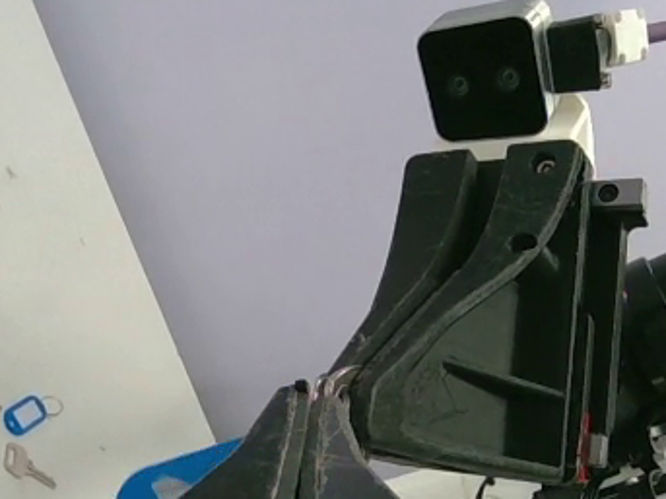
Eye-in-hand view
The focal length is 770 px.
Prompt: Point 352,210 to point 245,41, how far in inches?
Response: Approximately 9.1in

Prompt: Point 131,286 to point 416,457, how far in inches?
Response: Approximately 27.3in

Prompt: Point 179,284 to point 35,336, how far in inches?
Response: Approximately 11.6in

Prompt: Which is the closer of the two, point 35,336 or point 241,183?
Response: Point 35,336

